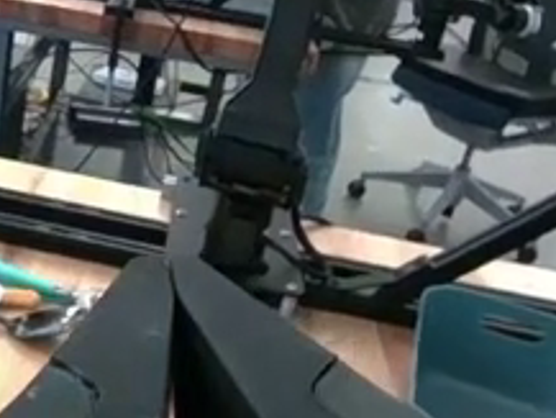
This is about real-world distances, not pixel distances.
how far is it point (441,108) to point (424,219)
That's roughly 491 millimeters.
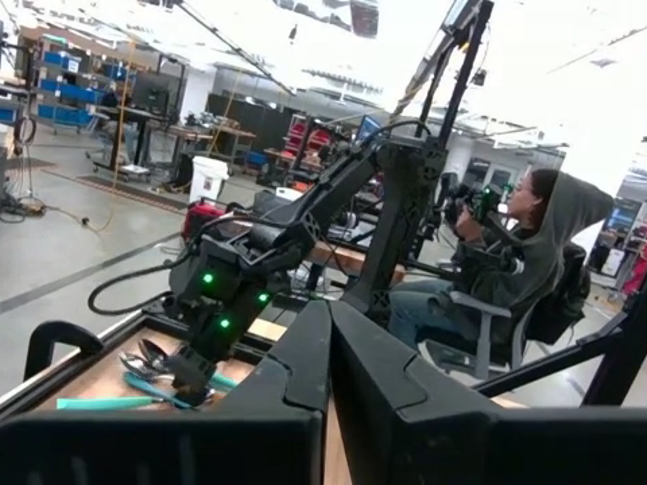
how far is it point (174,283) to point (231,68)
That's roughly 5236 millimeters.
